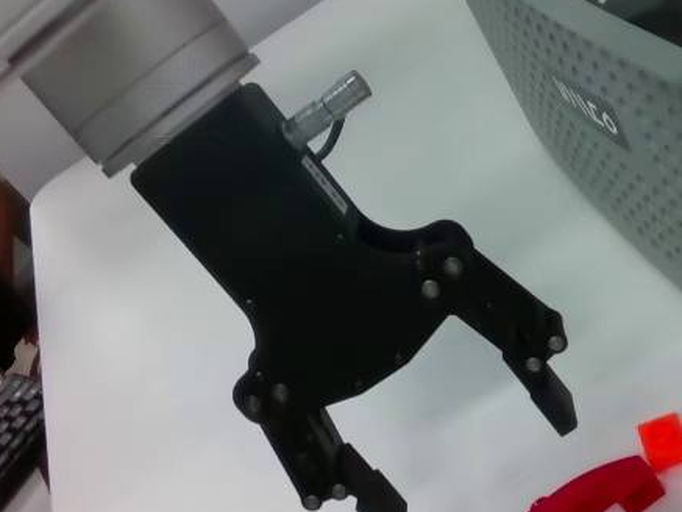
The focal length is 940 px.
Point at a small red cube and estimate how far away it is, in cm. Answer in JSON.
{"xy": [665, 440], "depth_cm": 34.1}
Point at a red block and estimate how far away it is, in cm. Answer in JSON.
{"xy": [593, 503], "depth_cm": 33.8}
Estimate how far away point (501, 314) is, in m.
0.292
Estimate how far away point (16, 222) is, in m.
2.397
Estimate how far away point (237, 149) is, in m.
0.260
